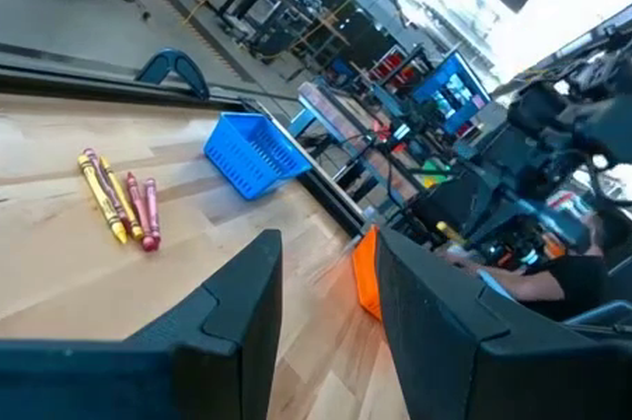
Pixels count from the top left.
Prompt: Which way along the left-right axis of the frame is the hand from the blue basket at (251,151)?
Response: right

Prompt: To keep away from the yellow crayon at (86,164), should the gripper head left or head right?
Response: right

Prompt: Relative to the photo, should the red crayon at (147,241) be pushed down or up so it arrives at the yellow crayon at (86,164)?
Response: up

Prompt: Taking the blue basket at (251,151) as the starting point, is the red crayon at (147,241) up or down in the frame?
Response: down

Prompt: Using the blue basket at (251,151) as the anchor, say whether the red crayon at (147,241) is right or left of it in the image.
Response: left

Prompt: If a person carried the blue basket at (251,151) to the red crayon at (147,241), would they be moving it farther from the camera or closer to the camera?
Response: closer

